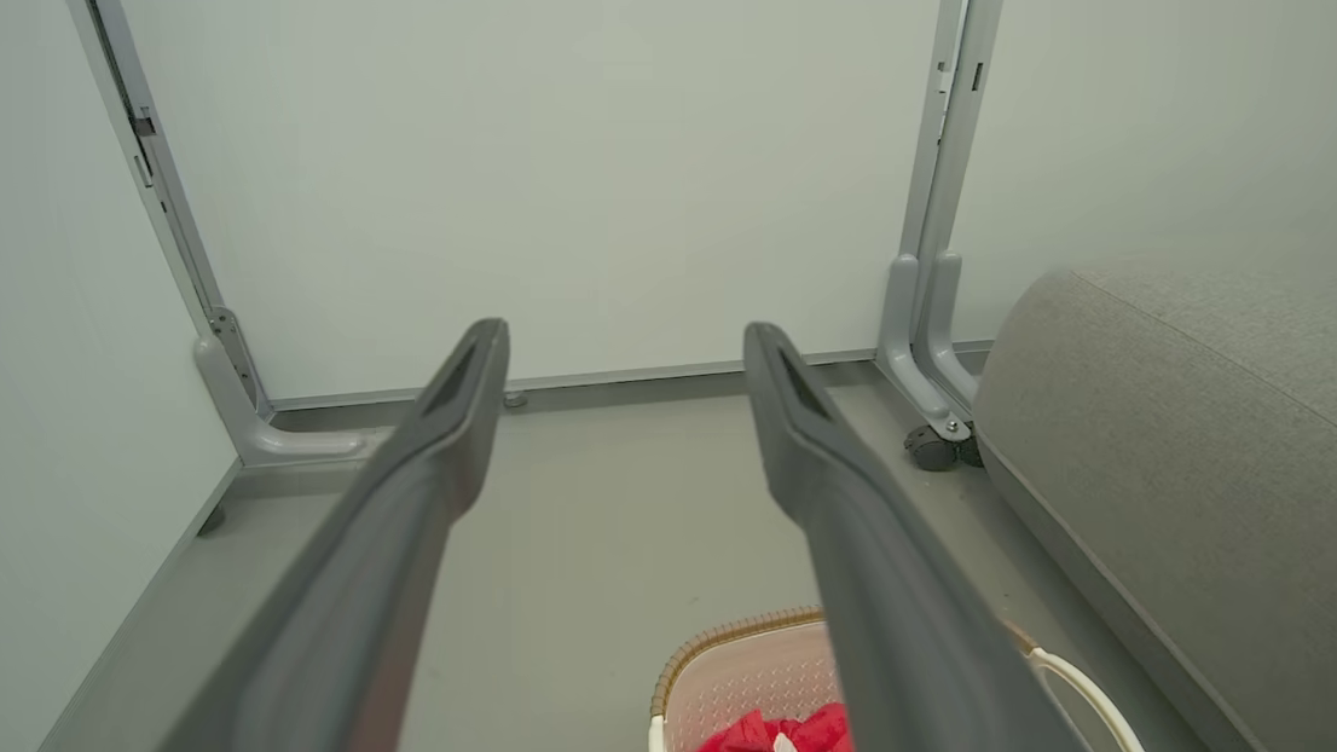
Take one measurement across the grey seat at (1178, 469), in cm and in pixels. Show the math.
Real span ≈ 37.1 cm
Edge pixels: (1178, 269), (1178, 706)
Span in the image = 706 - 269 = 437 px
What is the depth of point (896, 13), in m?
0.71
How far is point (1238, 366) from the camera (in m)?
0.42
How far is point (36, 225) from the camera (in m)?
0.49
